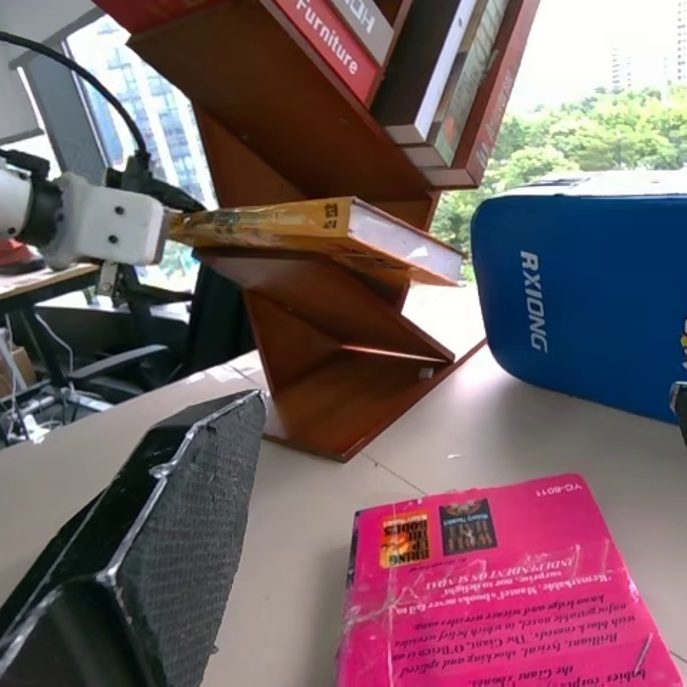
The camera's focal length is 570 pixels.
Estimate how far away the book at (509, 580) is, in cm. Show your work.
Actual size ≈ 15.1 cm
Endpoints: (347, 580), (631, 580)
Size in the image = 631 − 347 = 284 px
Depth = focal length × actual size ÷ size in the image = 570 × 15.1 ÷ 284 = 30.3 cm
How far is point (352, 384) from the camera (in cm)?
59.6
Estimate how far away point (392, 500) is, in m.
0.415
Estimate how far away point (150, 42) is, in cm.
45.4
